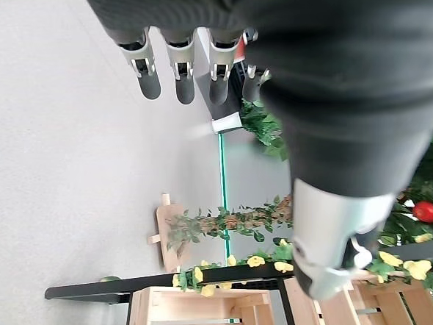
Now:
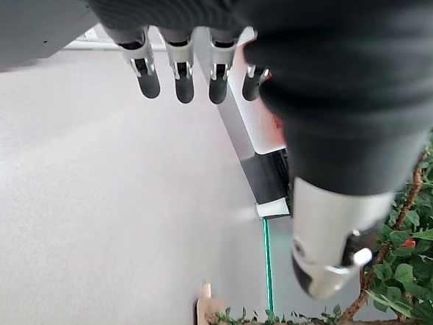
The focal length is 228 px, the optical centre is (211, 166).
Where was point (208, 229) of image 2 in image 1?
[161, 144]
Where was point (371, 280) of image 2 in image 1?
hidden
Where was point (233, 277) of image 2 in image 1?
[191, 186]
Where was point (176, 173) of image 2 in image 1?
[115, 86]
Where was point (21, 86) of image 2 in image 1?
out of view
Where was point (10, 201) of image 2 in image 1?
out of view
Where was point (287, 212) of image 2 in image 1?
[240, 126]
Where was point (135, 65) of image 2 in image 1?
on the gripper
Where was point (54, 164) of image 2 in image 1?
out of view
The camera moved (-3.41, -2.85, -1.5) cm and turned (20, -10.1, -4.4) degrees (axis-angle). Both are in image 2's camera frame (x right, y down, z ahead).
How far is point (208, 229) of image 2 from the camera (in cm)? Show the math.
Match in image 1: (161, 144)
Lens distortion: small
With the camera's turn undone = (161, 144) rotated by (-20, 10.1, 4.4) degrees = (200, 222)
Disparity in x = 200 - 208 = -8 px, too small to triangulate
Depth ≈ 106.7 cm
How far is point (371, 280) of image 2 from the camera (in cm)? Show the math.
Match in image 1: hidden, so can't triangulate
Depth ≈ 70.3 cm
